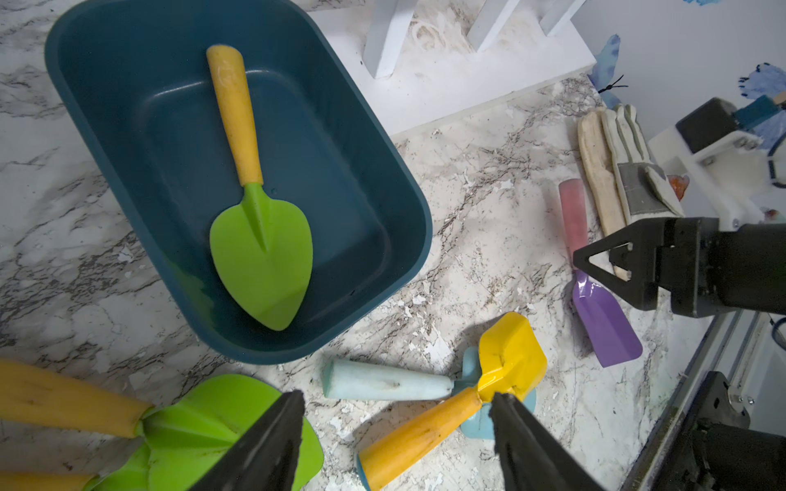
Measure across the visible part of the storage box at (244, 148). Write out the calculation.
Actual size ~ 16.6 cm
Opposite edges: (128, 219), (353, 82)
Size in the image = sqrt((353 - 128)**2 + (219 - 82)**2) = 263 px
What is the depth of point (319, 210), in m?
0.246
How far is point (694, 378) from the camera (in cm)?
35.8
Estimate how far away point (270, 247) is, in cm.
22.0
